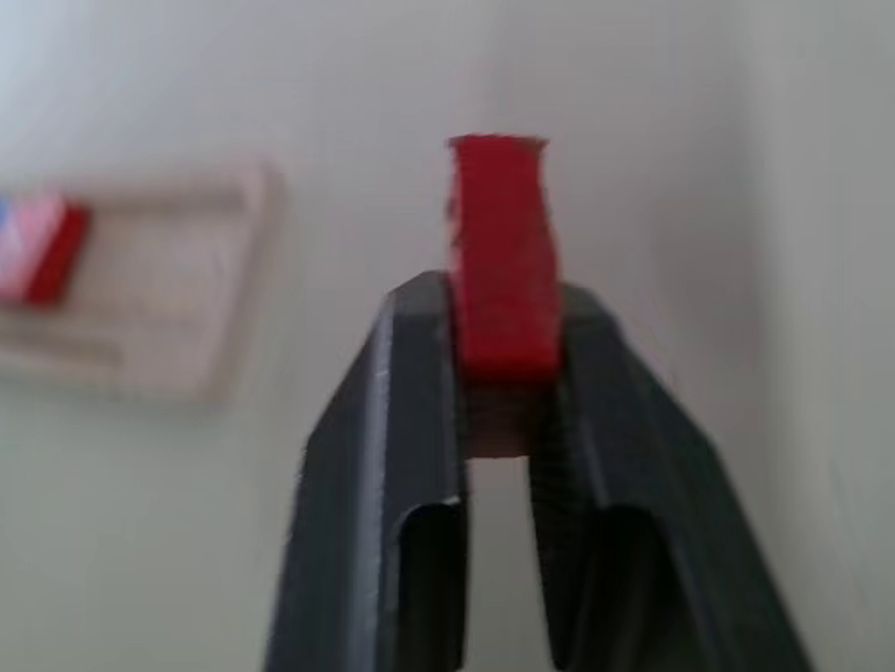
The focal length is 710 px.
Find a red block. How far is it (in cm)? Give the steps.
Pixel: (25, 268)
Edge pixels: (12, 303), (53, 196)
Apparent size = √((53 − 12)² + (303 − 196)²) = 115 px
True size ≈ 3.1 cm
Distance = focal length × true size / apparent size = 710 × 3.1 / 115 = 19.1 cm
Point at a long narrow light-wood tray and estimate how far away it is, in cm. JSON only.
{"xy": [142, 322], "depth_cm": 16.4}
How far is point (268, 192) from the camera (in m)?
0.158
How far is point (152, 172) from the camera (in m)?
0.179
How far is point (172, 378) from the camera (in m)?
0.153
